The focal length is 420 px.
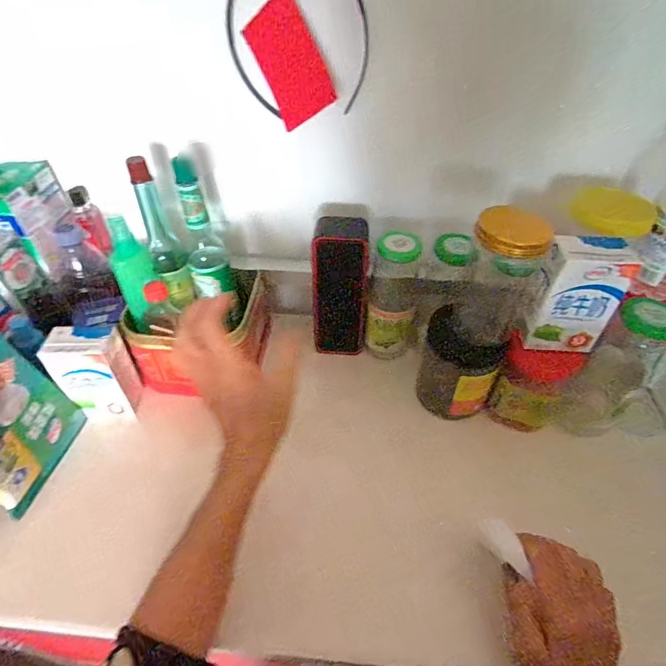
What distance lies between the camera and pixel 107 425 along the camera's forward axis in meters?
0.501

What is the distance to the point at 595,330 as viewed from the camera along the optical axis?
0.406 meters

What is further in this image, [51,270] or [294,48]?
[51,270]

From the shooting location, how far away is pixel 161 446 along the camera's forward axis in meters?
0.542

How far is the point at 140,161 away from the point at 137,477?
0.374 meters

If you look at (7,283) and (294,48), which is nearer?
(294,48)

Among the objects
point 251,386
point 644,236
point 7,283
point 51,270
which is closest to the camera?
point 251,386

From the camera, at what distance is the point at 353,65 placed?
39.6 centimetres

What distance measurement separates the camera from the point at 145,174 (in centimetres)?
42.8

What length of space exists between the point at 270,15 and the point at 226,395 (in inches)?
12.84

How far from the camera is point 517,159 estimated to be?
1.572 feet

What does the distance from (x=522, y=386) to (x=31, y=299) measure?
1.801 feet

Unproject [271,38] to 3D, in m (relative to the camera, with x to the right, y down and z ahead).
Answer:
(-0.054, -0.261, 0.376)

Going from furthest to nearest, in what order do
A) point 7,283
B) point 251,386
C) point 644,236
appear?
point 7,283
point 644,236
point 251,386

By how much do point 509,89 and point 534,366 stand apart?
299mm

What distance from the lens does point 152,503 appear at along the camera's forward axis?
0.547 metres

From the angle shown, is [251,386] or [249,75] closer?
[251,386]

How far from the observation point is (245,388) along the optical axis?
341 millimetres

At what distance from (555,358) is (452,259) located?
0.145 metres

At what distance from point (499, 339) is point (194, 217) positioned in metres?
0.341

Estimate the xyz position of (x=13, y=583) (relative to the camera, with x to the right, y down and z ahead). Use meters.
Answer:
(-0.342, 0.268, 0.454)

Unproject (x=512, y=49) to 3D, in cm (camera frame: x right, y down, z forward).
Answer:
(18.7, -29.5, 44.1)

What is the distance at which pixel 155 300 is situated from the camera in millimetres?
436
